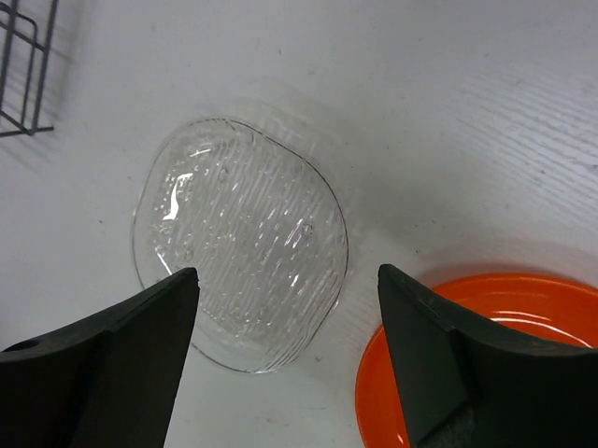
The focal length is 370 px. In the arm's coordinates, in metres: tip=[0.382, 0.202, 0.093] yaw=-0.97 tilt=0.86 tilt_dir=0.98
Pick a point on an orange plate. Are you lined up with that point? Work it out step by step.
Orange plate: pixel (547, 307)
Going straight down, the gripper lands at: (338, 250)
Gap right in the image ≈ 0.101 m
Gap up in the image ≈ -0.019 m
Image right, in the arm's axes = (cos(yaw), sin(yaw)) = (cos(-0.97), sin(-0.97)) = (0.565, -0.825)
Image up, in the arm's axes = (-sin(yaw), cos(yaw)) = (0.825, 0.565)
Move = gap right × image right + gap up × image up = 0.101 × (0.565, -0.825) + (-0.019) × (0.825, 0.565) = (0.041, -0.094) m
Target = tip + move = (0.382, 0.202) + (0.041, -0.094) = (0.423, 0.108) m
Distance to move = √(0.041² + (-0.094)²) = 0.103 m
Lined up (within 0.02 m)? 0.103 ≥ 0.02, so no
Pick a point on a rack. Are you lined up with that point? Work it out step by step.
Rack: pixel (21, 28)
Going straight down, the gripper lands at: (338, 250)
Gap right in the image ≈ -0.258 m
Gap up in the image ≈ 0.166 m
Image right, in the arm's axes = (cos(yaw), sin(yaw)) = (cos(-0.97), sin(-0.97)) = (0.565, -0.825)
Image up, in the arm's axes = (-sin(yaw), cos(yaw)) = (0.825, 0.565)
Move = gap right × image right + gap up × image up = -0.258 × (0.565, -0.825) + 0.166 × (0.825, 0.565) = (-0.009, 0.307) m
Target = tip + move = (0.382, 0.202) + (-0.009, 0.307) = (0.373, 0.509) m
Distance to move = √((-0.009)² + 0.307²) = 0.307 m
Lined up (within 0.02 m)? 0.307 ≥ 0.02, so no
